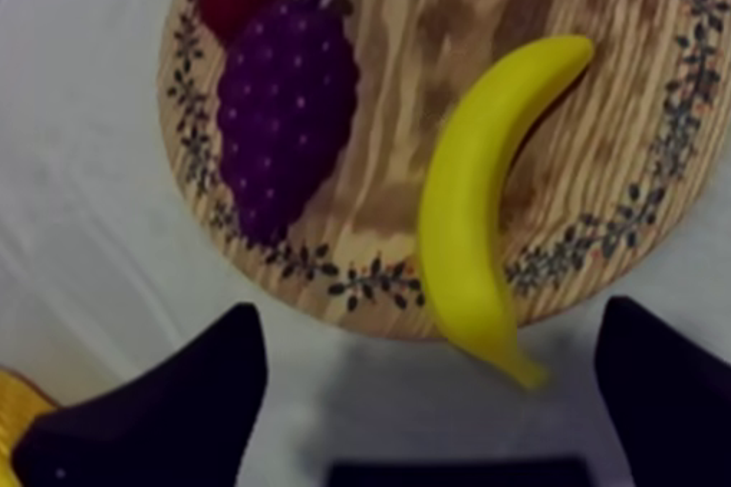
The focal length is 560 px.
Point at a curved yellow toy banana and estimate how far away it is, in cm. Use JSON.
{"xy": [463, 213], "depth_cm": 23.8}
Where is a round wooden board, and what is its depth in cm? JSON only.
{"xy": [634, 119], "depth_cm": 25.0}
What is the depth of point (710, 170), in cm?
23.3
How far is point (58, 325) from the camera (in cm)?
34.8
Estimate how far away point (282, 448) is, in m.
0.29
